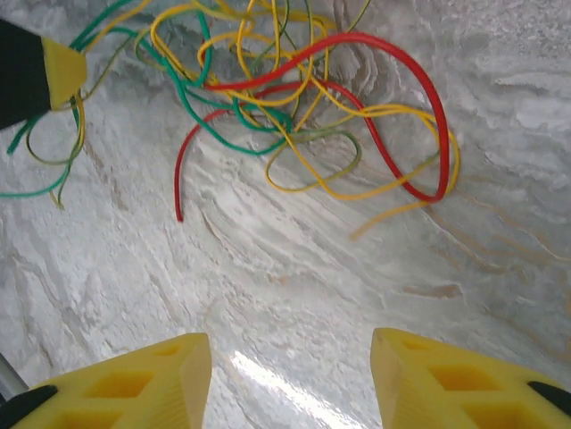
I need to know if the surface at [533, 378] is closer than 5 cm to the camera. No
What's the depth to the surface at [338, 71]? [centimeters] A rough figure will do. 20 cm
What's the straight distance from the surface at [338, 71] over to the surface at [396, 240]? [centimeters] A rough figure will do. 10 cm
